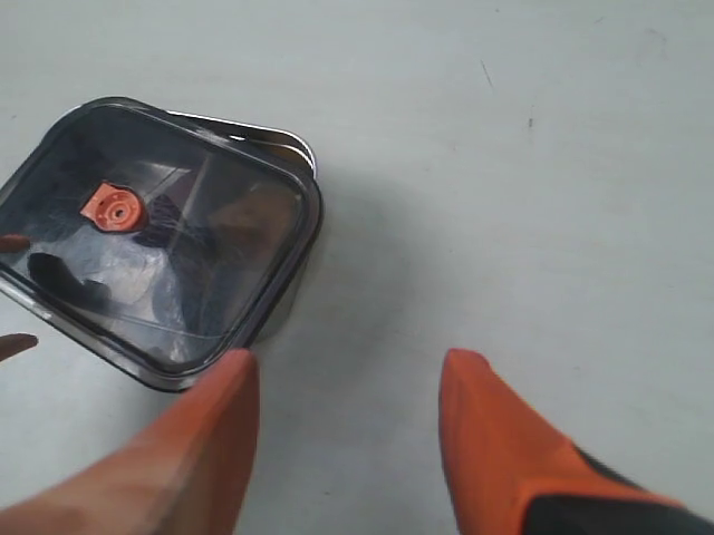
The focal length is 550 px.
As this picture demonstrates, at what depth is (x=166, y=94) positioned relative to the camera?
0.49 metres

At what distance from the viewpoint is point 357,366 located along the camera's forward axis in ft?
1.18

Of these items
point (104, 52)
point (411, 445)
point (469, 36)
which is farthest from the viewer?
point (104, 52)

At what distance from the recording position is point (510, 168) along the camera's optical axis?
39.6 cm

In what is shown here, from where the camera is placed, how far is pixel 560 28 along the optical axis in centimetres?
43.7

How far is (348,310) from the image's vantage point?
0.38 metres

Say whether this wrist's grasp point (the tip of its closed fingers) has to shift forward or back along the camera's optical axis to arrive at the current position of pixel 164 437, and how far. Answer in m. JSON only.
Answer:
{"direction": "back", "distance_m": 0.040}

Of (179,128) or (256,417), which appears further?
(179,128)

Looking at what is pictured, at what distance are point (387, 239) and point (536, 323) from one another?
11.5cm

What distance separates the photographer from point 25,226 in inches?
14.81

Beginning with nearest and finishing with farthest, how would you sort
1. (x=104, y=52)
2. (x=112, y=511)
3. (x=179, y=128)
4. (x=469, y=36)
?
1. (x=112, y=511)
2. (x=179, y=128)
3. (x=469, y=36)
4. (x=104, y=52)

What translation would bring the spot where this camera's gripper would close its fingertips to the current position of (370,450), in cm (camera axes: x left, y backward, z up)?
(-1.0, -21.9, -9.5)

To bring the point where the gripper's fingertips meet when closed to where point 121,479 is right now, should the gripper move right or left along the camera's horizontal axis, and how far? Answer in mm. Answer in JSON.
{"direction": "left", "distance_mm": 28}

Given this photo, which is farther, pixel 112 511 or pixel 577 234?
pixel 577 234

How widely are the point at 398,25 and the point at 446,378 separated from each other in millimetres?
416

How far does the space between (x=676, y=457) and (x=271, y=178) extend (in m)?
0.29

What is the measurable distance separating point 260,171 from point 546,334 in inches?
8.32

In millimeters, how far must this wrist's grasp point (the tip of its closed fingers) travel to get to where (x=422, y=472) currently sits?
236

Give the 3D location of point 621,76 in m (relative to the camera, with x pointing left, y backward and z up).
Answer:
(-0.196, -0.410, 0.124)

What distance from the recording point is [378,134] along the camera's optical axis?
429mm

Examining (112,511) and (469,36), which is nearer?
(112,511)

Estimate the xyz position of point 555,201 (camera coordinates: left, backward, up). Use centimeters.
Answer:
(-13.7, -38.1, 3.0)

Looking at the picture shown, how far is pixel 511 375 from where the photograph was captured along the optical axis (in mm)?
341

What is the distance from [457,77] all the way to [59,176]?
304 millimetres

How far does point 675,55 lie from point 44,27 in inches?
22.51

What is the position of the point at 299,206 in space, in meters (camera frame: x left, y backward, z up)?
(0.036, -0.350, 0.024)

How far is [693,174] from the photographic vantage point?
1.215ft
